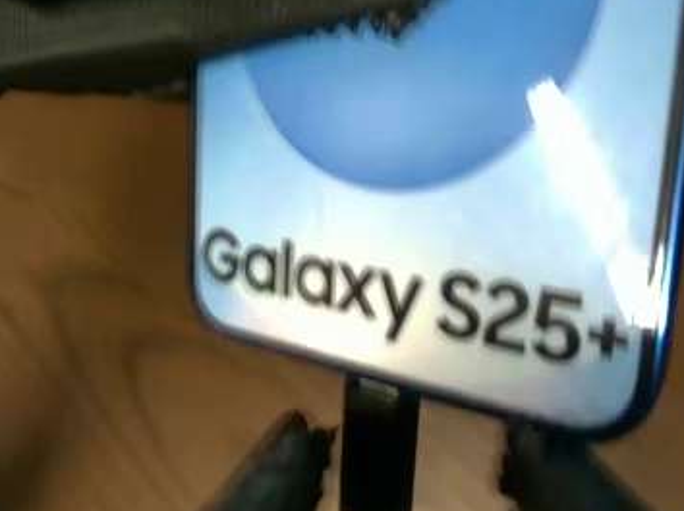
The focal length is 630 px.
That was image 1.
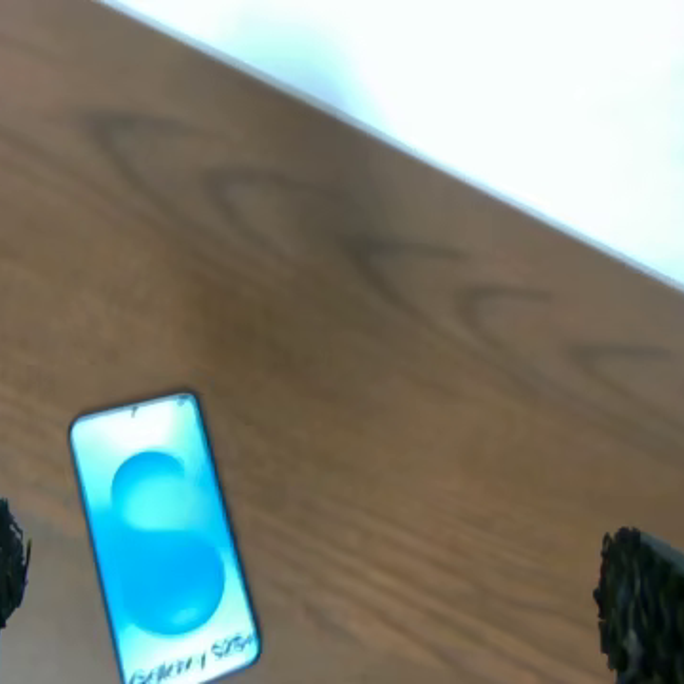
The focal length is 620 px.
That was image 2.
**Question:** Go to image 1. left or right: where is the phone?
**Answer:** Right.

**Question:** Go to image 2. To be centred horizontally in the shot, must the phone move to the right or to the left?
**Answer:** Right.

